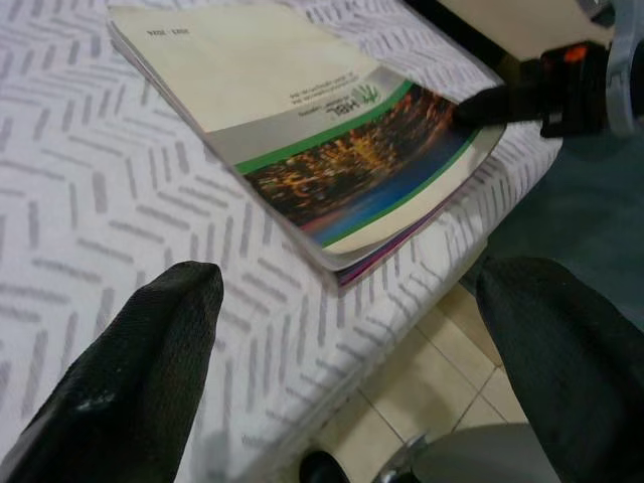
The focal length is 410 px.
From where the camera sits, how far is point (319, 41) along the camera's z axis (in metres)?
0.357

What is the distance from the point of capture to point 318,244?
0.791ft

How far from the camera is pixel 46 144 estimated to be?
22.3 centimetres

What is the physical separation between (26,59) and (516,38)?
1.493 feet

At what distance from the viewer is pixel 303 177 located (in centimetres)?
26.4

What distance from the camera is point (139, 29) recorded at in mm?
295

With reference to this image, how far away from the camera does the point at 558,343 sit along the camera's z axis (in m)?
0.070

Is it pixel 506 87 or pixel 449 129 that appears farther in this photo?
pixel 449 129

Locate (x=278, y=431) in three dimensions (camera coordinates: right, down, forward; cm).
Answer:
(-2.3, 9.5, 20.2)

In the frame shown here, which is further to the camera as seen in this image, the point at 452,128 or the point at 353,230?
the point at 452,128

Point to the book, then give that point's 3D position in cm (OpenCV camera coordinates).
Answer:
(301,132), at (-1.6, -7.6, 28.6)

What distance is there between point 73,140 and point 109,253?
0.078 metres

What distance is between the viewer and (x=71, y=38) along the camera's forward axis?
10.76 inches

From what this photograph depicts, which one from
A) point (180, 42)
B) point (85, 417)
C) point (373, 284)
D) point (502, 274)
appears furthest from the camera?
point (180, 42)

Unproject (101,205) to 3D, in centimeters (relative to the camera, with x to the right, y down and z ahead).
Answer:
(-11.7, -1.9, 21.4)

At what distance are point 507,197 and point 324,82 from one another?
18.0 centimetres

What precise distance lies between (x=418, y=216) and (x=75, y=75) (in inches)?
9.42

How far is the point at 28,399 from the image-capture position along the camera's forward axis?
0.532 feet
